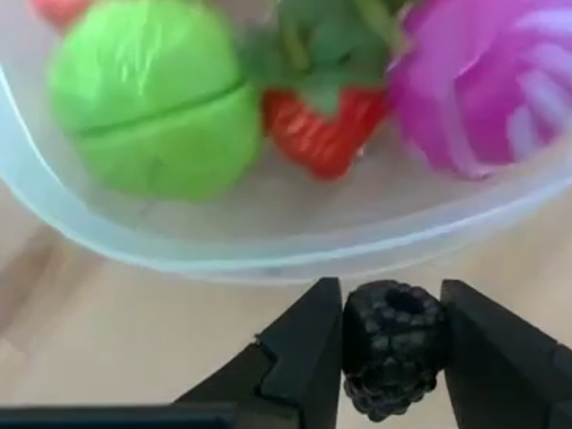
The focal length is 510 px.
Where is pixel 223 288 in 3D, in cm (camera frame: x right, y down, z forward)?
(-1.8, 2.2, 15.6)

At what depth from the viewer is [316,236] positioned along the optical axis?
15.7 cm

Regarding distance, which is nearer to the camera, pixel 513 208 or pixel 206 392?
pixel 206 392

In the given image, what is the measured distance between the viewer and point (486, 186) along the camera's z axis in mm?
163

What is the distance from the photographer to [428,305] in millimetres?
94

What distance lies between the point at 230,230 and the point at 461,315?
85 mm

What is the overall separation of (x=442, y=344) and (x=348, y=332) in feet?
0.058

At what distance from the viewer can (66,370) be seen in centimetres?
15.1

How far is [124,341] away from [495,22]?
130 mm

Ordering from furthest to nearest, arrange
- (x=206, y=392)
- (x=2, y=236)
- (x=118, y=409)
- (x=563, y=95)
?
(x=2, y=236) → (x=563, y=95) → (x=206, y=392) → (x=118, y=409)

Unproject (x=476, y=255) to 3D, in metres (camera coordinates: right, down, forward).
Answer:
(0.065, 0.014, 0.166)

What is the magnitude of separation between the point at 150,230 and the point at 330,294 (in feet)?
0.244

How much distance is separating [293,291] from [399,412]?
67mm

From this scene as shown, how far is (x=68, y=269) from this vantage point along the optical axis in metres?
0.151

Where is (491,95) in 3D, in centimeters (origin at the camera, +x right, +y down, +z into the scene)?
(4.6, -2.7, 10.9)

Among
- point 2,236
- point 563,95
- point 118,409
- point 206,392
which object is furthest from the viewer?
point 2,236

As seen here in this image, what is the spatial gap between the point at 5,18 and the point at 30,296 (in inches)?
3.06

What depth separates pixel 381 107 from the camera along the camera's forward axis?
0.416ft

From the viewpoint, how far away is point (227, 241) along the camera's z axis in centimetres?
15.4

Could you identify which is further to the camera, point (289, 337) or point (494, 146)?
point (494, 146)

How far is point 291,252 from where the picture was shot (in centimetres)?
15.7

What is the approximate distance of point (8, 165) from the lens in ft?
0.480

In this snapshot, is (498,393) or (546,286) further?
(546,286)
